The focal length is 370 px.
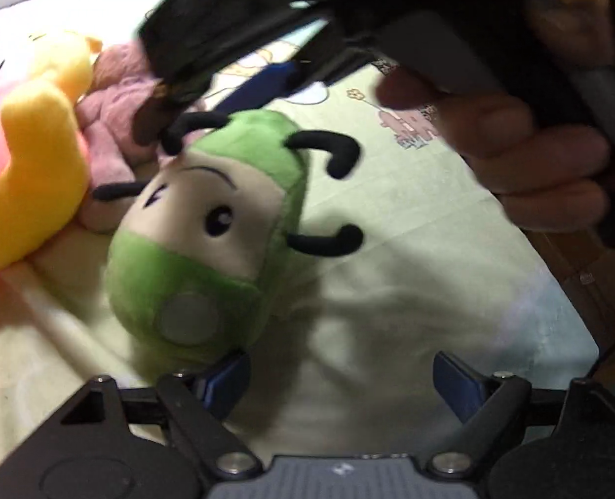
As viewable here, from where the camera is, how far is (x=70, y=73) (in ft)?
0.51

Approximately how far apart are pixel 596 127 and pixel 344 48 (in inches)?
4.20

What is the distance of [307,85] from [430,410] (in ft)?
0.62

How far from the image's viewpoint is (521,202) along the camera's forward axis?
0.10m

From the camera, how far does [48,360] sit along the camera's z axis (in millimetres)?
149

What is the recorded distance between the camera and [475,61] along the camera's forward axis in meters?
0.10

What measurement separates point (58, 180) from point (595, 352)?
1.371 ft

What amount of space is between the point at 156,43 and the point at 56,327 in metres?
0.14

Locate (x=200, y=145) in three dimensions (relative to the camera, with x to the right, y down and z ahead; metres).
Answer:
(-0.043, -0.042, 0.139)

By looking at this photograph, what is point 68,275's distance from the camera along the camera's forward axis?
173 mm

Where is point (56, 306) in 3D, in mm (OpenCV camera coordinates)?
(-130, 27, 155)

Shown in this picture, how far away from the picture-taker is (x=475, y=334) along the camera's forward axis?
0.23 m

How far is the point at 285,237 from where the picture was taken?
5.49 inches

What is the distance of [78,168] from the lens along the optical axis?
0.490 feet

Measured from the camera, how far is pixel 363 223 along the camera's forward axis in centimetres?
25.1

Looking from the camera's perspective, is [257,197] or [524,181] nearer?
[524,181]

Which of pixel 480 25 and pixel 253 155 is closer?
pixel 480 25

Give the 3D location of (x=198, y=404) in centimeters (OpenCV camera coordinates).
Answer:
(-2.8, 3.8, 8.3)

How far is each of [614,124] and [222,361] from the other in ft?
0.50

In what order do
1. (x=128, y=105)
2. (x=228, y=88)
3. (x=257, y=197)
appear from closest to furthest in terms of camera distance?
(x=257, y=197) → (x=128, y=105) → (x=228, y=88)

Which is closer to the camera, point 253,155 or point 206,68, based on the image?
point 206,68

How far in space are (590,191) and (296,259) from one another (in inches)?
6.51

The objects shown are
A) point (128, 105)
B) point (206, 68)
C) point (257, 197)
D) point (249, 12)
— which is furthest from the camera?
point (128, 105)
